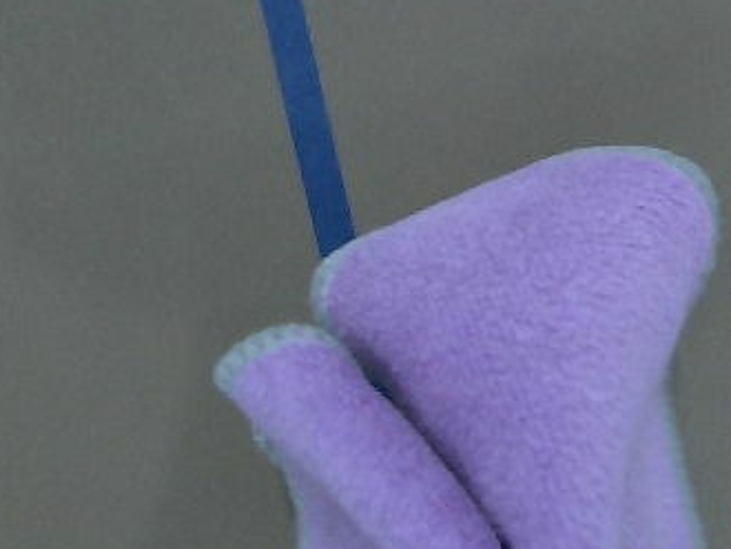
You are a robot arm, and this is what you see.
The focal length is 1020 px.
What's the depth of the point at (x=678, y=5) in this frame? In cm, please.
23.9
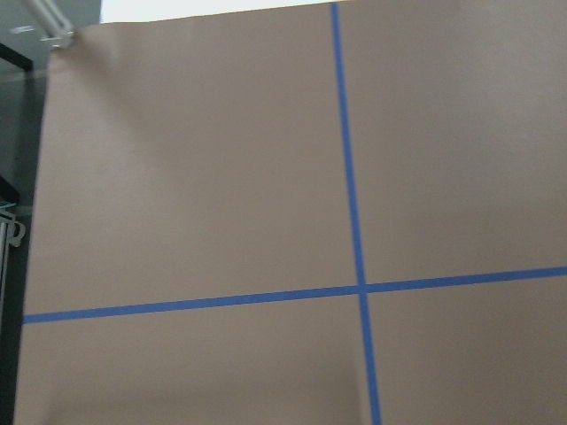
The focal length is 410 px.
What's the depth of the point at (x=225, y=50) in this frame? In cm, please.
56.1
